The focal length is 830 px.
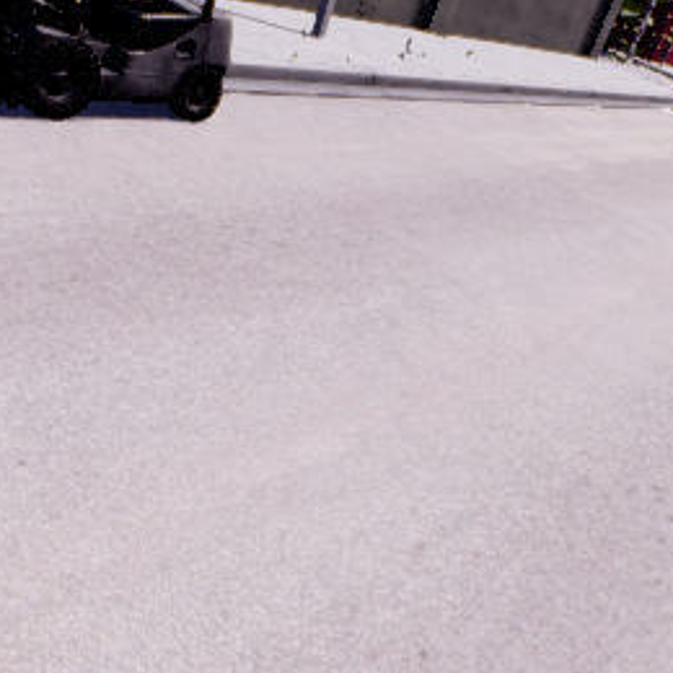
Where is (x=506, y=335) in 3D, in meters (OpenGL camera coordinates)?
(1.39, 0.02, -6.68)

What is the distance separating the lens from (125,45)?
26.5 ft

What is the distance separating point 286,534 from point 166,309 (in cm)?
203

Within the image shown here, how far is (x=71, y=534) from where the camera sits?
11.8ft

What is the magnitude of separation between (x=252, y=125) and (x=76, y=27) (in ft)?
8.45

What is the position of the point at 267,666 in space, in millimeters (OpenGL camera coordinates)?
(-258, -1276, -3299)

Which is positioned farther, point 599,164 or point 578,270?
point 599,164

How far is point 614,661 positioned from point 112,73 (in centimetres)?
677

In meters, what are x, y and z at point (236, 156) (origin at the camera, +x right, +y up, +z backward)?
(-1.01, 1.87, -8.52)

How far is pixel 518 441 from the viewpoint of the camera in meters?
5.30

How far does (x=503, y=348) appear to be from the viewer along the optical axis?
645cm

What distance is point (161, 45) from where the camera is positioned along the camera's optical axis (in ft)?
27.0

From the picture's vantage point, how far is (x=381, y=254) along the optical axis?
7377 millimetres

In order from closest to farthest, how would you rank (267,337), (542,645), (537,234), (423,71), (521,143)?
(542,645), (267,337), (537,234), (521,143), (423,71)

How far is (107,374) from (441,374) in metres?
2.30

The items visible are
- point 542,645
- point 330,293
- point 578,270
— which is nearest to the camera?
point 542,645

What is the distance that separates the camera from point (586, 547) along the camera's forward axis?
179 inches

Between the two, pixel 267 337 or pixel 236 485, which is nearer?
pixel 236 485

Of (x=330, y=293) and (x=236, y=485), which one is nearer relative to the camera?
(x=236, y=485)

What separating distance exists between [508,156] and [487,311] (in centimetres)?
617

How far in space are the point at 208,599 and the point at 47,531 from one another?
730 millimetres

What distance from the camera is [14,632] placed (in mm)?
3119

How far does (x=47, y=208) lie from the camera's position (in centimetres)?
619
